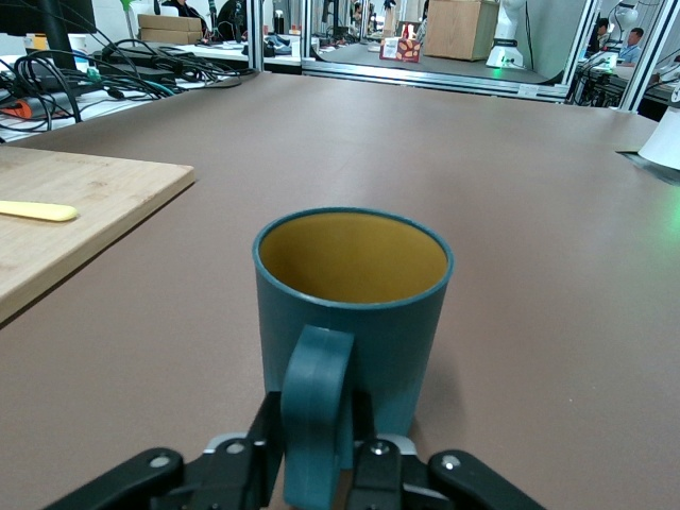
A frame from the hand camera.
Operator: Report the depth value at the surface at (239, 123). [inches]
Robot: ~28.4 in
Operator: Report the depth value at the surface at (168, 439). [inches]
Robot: ~7.5 in
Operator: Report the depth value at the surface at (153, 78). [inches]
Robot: ~37.8 in
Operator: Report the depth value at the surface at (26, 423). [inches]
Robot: ~7.5 in
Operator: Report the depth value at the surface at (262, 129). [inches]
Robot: ~27.4 in
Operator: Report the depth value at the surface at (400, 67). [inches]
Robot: ~71.7 in
